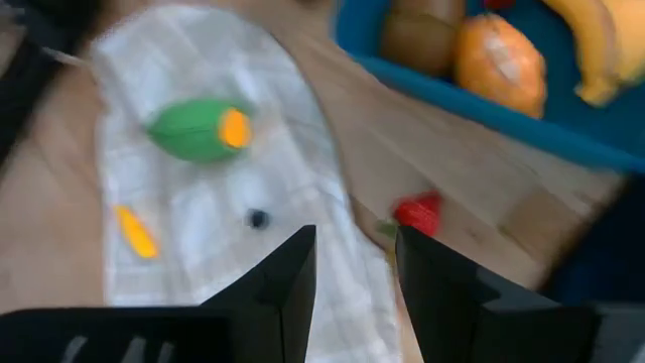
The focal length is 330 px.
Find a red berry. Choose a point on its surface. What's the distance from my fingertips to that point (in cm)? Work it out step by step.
Where the fingertips would meet: at (360, 237), depth ≈ 10.9 cm
Red berry: at (417, 213), depth ≈ 19.9 cm
Ahead = object depth - fingertip depth = 19.9 - 10.9 = 9.0 cm
Right of the fingertips ≈ 4.3 cm
Down from the fingertips ≈ 0.1 cm
Straight-line distance = √(ahead² + right² + down²) = √(9.0² + 4.3² + 0.1²) = 10.0 cm
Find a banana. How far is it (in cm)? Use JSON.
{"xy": [590, 45], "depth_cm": 17.8}
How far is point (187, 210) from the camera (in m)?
0.269
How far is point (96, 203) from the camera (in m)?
0.349
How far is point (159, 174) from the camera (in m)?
0.307
